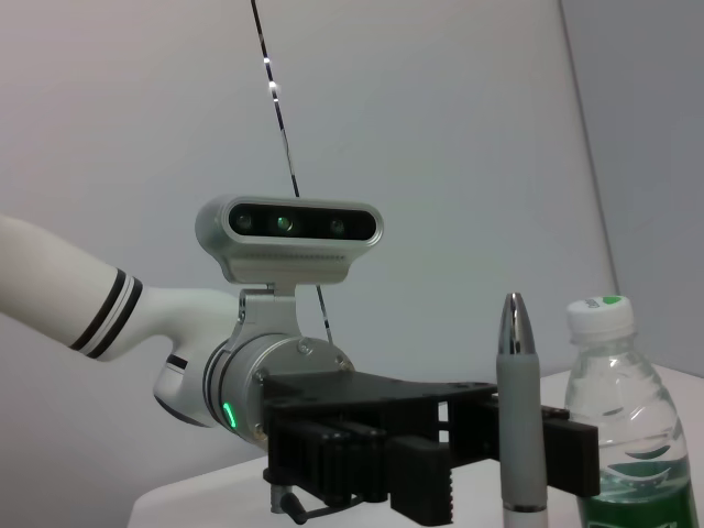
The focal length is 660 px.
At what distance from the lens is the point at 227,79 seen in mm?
743

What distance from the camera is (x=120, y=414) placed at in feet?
2.407

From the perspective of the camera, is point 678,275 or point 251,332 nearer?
point 251,332

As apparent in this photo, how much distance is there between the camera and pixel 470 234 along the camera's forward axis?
80.6cm

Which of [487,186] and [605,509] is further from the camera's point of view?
[487,186]

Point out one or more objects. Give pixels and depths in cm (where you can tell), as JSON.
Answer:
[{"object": "pen", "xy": [519, 418]}, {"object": "bottle", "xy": [622, 441], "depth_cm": 33.3}]

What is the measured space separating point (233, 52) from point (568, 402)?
554 mm

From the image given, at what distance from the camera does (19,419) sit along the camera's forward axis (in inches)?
27.88

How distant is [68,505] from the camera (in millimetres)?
728

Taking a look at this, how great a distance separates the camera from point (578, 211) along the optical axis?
0.815 m

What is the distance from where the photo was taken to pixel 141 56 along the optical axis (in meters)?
0.722

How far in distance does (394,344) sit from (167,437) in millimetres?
281

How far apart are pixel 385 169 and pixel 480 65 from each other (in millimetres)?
165

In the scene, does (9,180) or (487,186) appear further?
(487,186)

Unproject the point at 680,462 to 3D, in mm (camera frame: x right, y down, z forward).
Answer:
(160, 98, 334)

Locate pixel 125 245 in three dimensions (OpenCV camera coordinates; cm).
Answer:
(-25.4, -2.2, 73.2)

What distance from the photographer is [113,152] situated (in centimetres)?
72.2

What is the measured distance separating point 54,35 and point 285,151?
26.4 centimetres
